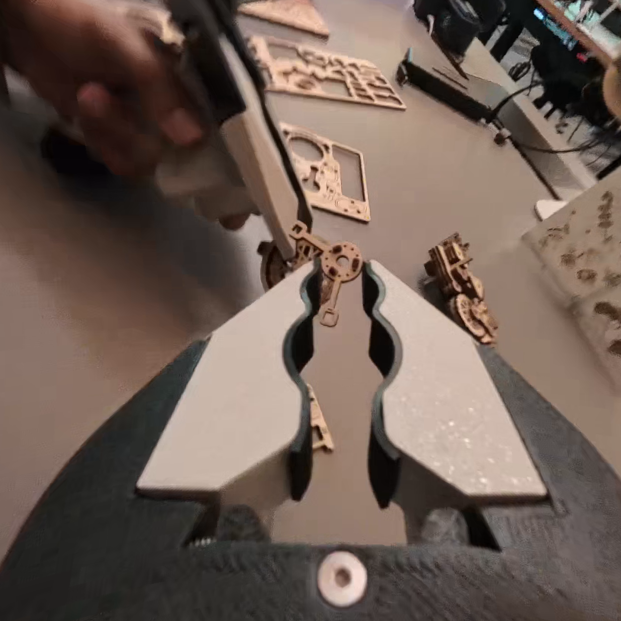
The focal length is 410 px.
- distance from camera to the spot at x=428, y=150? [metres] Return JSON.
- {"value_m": 0.438}
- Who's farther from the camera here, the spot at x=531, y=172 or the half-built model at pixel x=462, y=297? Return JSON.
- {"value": "spot at x=531, y=172"}
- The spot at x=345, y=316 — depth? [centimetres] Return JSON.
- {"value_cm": 26.8}
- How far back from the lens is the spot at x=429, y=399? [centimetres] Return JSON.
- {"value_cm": 7.8}
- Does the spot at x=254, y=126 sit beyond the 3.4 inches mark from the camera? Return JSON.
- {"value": true}
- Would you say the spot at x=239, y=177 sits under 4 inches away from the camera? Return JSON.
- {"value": false}
